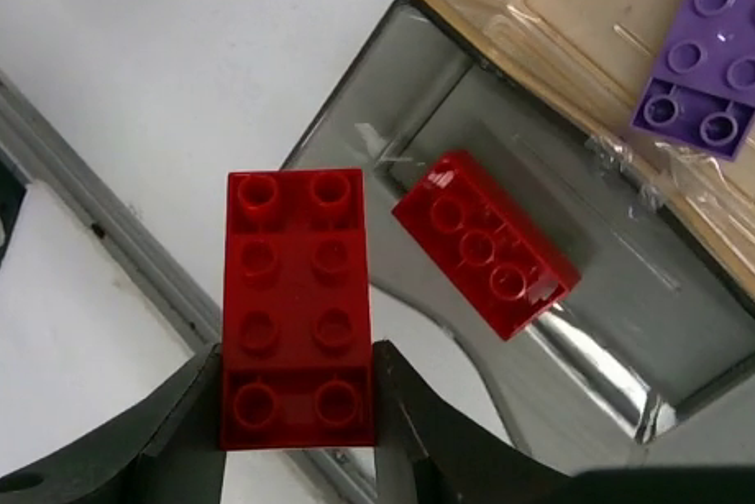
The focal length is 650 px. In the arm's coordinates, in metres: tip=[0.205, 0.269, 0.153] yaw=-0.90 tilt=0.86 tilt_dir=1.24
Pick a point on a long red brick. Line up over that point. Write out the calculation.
Long red brick: at (297, 304)
Where the gripper would land: (302, 356)
Error right in the picture ~ 0.005 m
Error up in the picture ~ 0.014 m
Picture right, in the arm's axes = (cos(yaw), sin(yaw)) = (cos(-0.90), sin(-0.90)) = (0.622, -0.783)
Picture up, in the arm's axes = (-sin(yaw), cos(yaw)) = (0.783, 0.622)
Move = error right * picture right + error up * picture up = 0.005 * (0.622, -0.783) + 0.014 * (0.783, 0.622) = (0.014, 0.005) m
New position = tip + move = (0.205, 0.269) + (0.014, 0.005) = (0.219, 0.274) m
Length of the move = sqrt(0.014**2 + 0.005**2) = 0.015 m
Lined up to begin with (within 0.02 m)? 0.015 < 0.02, so yes
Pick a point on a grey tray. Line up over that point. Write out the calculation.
Grey tray: at (691, 319)
Where the gripper would land: (302, 356)
Error right in the picture ~ 0.073 m
Error up in the picture ~ -0.012 m, after correcting for the viewing angle (in raw pixels, the point is above the landing spot)
Picture right, in the arm's axes = (cos(yaw), sin(yaw)) = (cos(-0.90), sin(-0.90)) = (0.622, -0.783)
Picture up, in the arm's axes = (-sin(yaw), cos(yaw)) = (0.783, 0.622)
Move = error right * picture right + error up * picture up = 0.073 * (0.622, -0.783) + (-0.012) * (0.783, 0.622) = (0.036, -0.065) m
New position = tip + move = (0.205, 0.269) + (0.036, -0.065) = (0.241, 0.204) m
Length of the move = sqrt(0.036**2 + (-0.065)**2) = 0.074 m
Lined up to begin with (within 0.02 m)? 0.074 >= 0.02, so no
